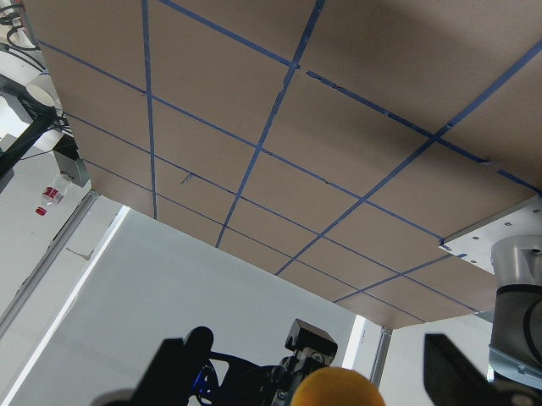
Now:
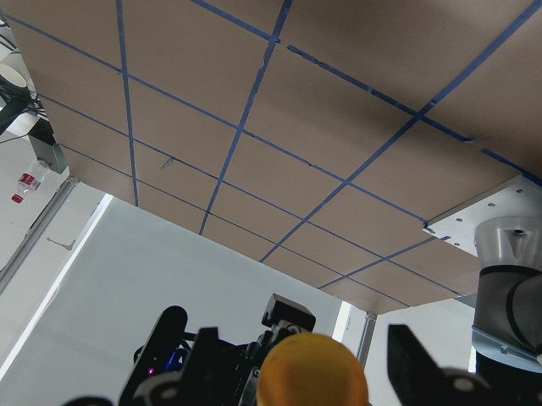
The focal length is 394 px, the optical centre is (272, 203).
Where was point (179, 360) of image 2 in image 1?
[205, 379]
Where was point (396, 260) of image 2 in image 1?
[412, 276]
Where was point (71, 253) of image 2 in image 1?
[89, 263]
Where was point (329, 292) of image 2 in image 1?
[344, 305]
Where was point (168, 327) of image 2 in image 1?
[195, 347]
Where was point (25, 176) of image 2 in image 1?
[49, 189]
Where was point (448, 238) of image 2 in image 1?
[464, 256]
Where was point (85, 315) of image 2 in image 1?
[102, 324]
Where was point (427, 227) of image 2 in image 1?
[443, 244]
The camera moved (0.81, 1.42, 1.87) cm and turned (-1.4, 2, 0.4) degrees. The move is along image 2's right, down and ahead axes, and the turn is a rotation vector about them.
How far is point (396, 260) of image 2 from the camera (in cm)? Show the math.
In image 1: (412, 276)
Lens distortion: small
Without the rotation = (412, 276) rotated by (1.4, -2, -0.4) degrees = (397, 264)
Shift in y = 264 - 260 = 4 px, too small to triangulate
Estimated depth ≈ 104.1 cm
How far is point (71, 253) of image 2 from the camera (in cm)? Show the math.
In image 1: (89, 263)
Lens distortion: small
Without the rotation = (89, 263) rotated by (1.4, -2, -0.4) degrees = (73, 255)
Shift in x = 73 - 71 = 2 px, too small to triangulate
Estimated depth ≈ 234.4 cm
